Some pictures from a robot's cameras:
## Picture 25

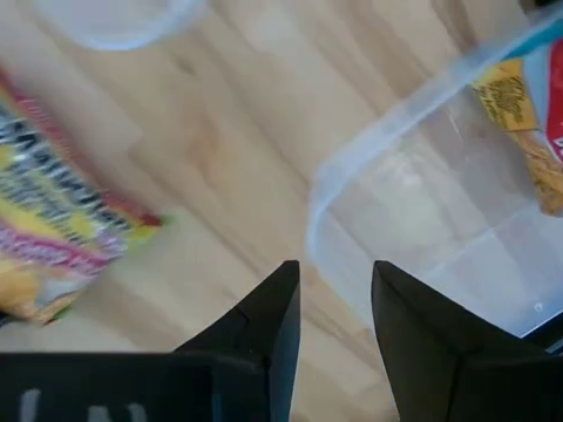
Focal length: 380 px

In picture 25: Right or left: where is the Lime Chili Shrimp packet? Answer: left
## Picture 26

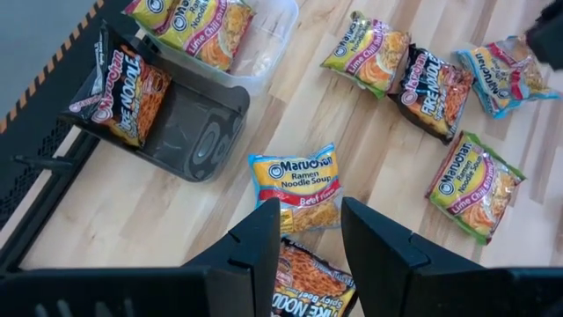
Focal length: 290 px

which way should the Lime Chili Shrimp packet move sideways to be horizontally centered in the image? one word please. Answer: left
